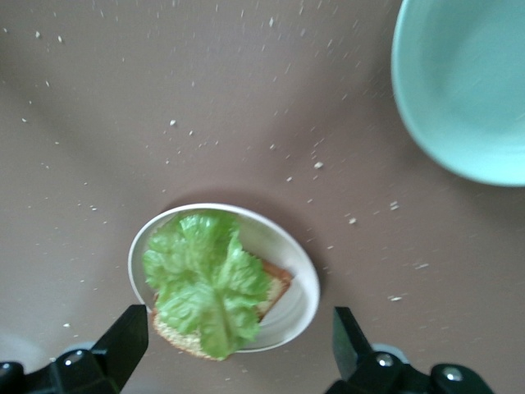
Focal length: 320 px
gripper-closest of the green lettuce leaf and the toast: The green lettuce leaf
